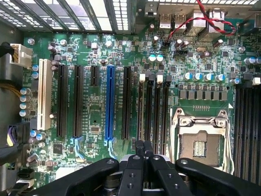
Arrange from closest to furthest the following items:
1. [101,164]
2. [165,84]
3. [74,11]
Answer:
1. [101,164]
2. [74,11]
3. [165,84]

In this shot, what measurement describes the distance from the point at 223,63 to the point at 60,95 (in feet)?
0.69

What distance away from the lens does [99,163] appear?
0.10 metres

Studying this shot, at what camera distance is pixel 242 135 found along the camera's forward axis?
0.667ft

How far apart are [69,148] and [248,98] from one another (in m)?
0.24

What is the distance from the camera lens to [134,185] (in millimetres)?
76

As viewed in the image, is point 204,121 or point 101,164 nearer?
point 101,164

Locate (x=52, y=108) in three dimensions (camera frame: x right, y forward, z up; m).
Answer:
(-0.099, 0.205, -0.010)

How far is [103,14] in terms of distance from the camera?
162 millimetres

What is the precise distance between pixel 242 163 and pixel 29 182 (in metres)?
0.27

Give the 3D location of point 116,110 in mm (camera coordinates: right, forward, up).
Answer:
(-18, 205, -14)

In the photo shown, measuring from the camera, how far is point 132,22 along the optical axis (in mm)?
174

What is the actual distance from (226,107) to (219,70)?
4.9cm

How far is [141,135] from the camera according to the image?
203 millimetres

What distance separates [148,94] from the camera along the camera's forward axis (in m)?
0.20

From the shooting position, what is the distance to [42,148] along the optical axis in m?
0.21

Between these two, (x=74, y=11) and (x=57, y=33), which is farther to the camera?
(x=57, y=33)
